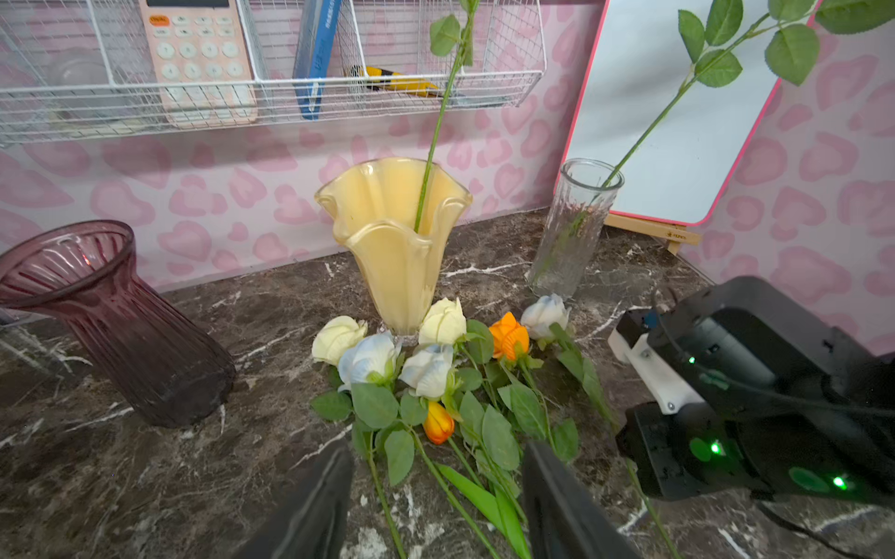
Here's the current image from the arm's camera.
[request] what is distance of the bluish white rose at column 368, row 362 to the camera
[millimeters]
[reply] 366 millimeters.
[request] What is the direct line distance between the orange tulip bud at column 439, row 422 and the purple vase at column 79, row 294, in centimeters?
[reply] 33.0 centimeters.
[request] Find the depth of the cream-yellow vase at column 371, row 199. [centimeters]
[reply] 34.4 centimeters.
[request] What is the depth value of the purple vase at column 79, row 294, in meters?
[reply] 0.239 meters.
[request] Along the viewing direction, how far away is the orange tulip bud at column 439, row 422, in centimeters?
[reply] 35.3 centimeters.
